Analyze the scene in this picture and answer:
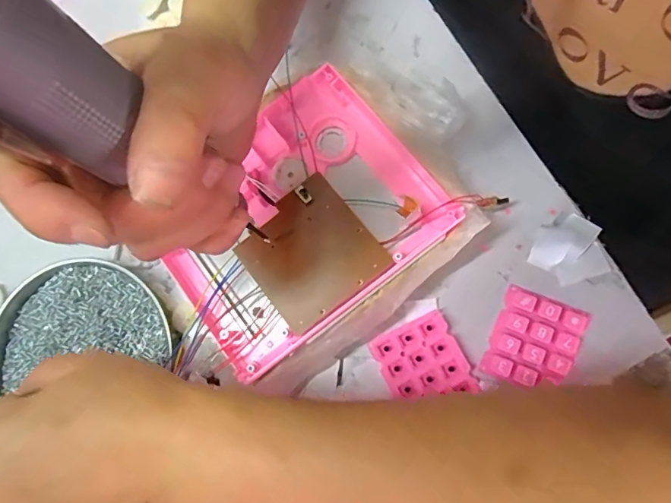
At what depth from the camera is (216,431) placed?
185 mm

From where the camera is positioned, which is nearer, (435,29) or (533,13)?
(533,13)

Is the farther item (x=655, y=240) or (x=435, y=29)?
(x=655, y=240)

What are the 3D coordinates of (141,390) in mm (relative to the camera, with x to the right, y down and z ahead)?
(-83, 59, 189)

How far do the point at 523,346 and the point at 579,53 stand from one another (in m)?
0.17

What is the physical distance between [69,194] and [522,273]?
10.44 inches

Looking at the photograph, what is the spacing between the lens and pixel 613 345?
0.29 meters

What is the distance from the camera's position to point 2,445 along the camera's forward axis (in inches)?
7.00

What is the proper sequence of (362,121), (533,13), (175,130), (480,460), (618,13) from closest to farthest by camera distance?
(175,130) → (480,460) → (618,13) → (533,13) → (362,121)

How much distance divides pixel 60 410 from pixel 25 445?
0.02m

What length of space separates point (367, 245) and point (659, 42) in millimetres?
161

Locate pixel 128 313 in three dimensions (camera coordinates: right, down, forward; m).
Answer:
(-0.146, 0.044, 0.313)

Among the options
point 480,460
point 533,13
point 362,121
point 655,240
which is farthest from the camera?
point 655,240

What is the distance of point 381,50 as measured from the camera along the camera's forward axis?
1.114 ft

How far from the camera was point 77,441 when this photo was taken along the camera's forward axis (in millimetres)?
178

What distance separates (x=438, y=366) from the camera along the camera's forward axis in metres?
0.29

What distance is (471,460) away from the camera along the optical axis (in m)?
0.16

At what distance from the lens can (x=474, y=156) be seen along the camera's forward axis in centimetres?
32.7

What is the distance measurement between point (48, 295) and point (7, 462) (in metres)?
0.16

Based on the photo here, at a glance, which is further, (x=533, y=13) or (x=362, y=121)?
(x=362, y=121)

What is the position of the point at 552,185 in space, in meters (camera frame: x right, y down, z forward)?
(0.142, -0.044, 0.308)

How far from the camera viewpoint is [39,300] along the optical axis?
311 millimetres

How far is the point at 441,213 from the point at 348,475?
159 mm
